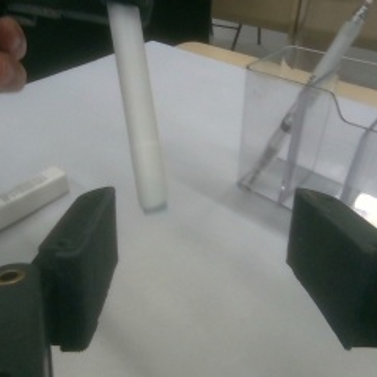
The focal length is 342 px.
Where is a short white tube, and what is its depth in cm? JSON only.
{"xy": [8, 204], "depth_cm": 25.8}
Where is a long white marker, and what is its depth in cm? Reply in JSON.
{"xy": [138, 118], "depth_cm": 13.7}
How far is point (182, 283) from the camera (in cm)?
22.2
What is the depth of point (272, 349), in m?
0.19
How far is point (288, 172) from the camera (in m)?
0.25
